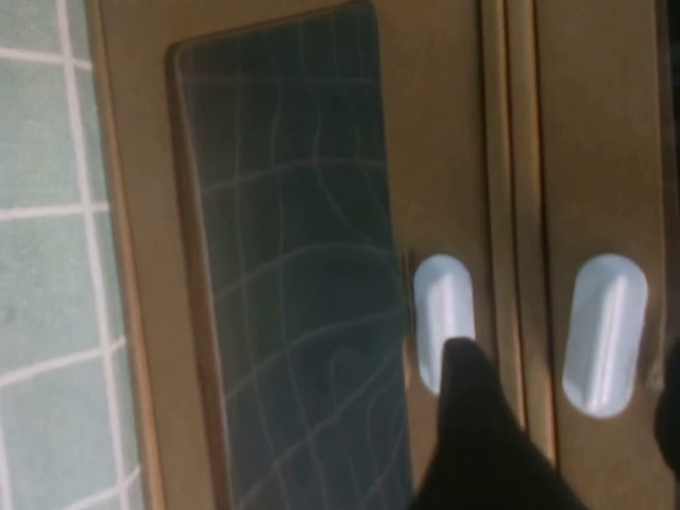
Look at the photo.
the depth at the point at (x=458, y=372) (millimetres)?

92 millimetres

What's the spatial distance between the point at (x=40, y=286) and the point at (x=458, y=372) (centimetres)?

15.3 centimetres

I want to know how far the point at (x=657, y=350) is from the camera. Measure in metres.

0.127 metres

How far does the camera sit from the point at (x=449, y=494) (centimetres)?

4.6 centimetres

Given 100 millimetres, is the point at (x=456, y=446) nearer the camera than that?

yes

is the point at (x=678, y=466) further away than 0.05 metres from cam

yes

